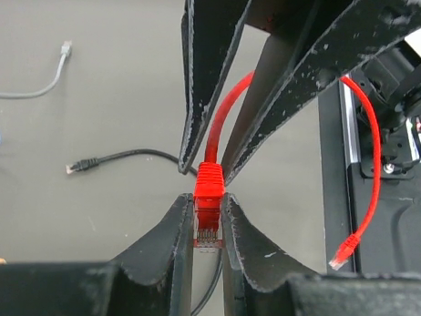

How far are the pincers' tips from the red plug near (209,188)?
0.006 meters.

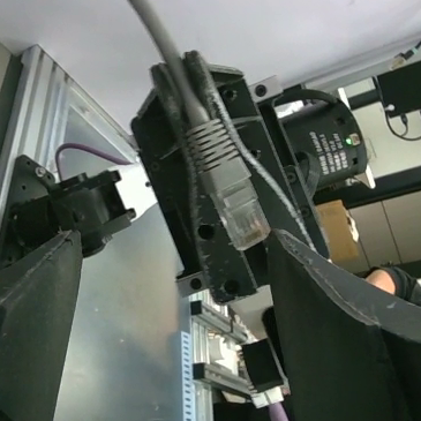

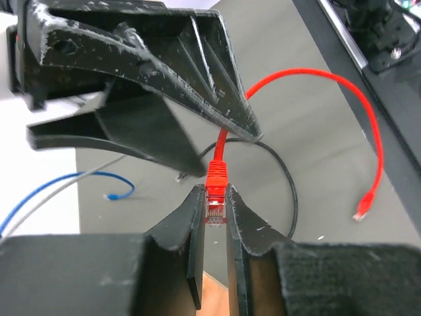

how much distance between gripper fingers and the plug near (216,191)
The fingertips are 0.004 meters from the plug near (216,191).

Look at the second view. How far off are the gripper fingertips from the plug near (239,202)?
0.025 meters in a straight line.

